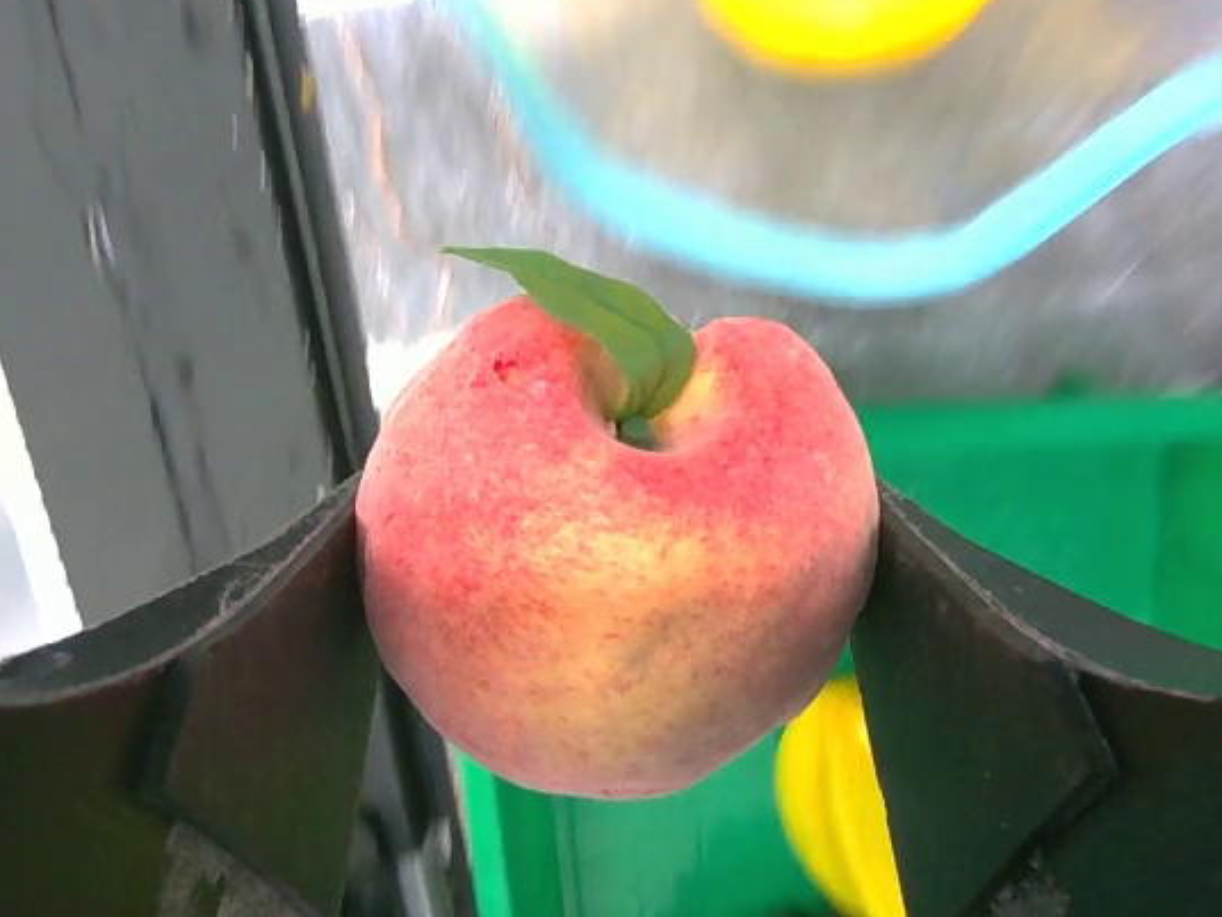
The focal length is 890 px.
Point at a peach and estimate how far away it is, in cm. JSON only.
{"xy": [603, 610], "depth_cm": 10.0}
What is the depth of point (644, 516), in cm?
10.2
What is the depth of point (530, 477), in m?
0.10
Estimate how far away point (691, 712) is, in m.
0.10
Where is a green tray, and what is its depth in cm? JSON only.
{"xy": [1154, 505], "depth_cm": 29.7}
